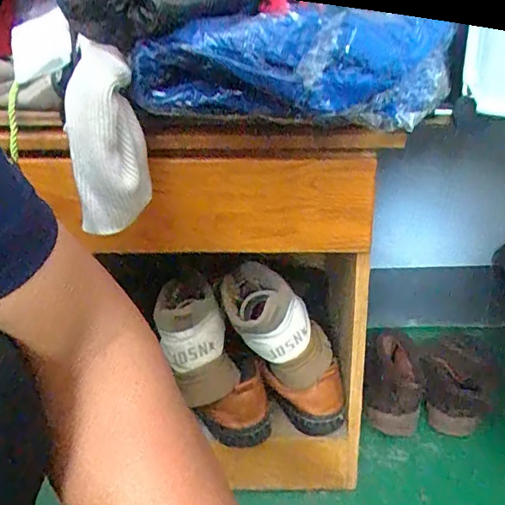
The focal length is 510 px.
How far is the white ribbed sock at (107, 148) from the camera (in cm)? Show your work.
Endpoints: (83, 35), (119, 232)
Real size ≈ 17.1 cm
Size in the image = √((119 − 83)² + (232 − 35)²) = 200 px
Distance from the camera = focal length × real size ÷ size in the image = 510 × 17.1 ÷ 200 = 43.6 cm
